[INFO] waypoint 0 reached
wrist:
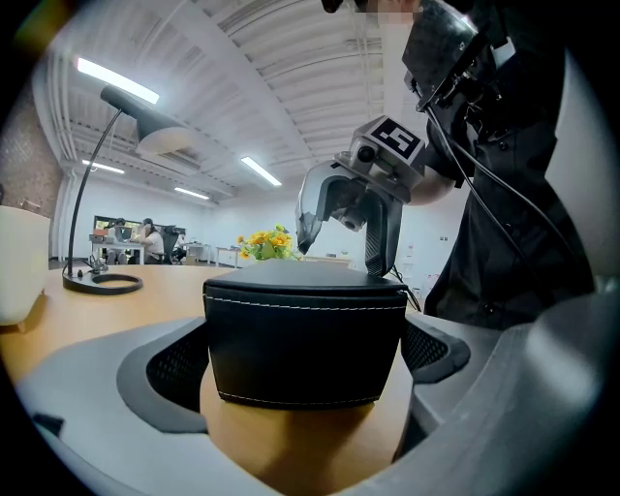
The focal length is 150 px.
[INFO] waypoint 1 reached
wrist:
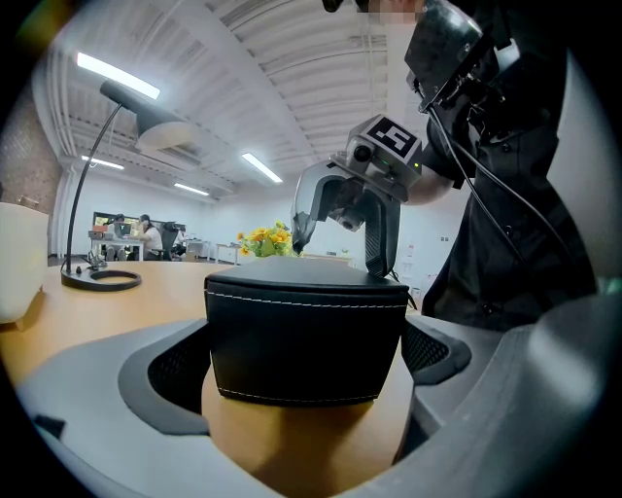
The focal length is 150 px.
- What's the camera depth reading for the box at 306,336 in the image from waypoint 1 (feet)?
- I'd estimate 0.3 feet.
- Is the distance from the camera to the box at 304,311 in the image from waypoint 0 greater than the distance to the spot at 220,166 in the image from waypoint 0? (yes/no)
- No.
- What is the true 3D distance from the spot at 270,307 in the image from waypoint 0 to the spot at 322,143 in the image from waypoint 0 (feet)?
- Looks like 11.0 feet.
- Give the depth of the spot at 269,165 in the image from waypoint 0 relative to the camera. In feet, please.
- Around 11.4 feet.
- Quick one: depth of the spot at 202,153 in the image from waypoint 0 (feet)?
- Depth: 8.6 feet.
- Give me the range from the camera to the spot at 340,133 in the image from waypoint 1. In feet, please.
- Roughly 7.7 feet from the viewpoint.
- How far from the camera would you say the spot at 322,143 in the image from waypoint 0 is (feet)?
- Looks like 8.7 feet.
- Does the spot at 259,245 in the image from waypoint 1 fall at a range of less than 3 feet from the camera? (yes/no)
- Yes.
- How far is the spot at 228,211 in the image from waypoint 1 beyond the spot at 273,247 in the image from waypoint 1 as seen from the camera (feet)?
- Roughly 13.8 feet farther from the camera.
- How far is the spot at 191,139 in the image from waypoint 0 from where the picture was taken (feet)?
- Approximately 6.9 feet.
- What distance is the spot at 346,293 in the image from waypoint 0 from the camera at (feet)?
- 0.3 feet, roughly.
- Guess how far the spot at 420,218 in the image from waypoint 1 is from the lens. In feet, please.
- Roughly 9.7 feet.
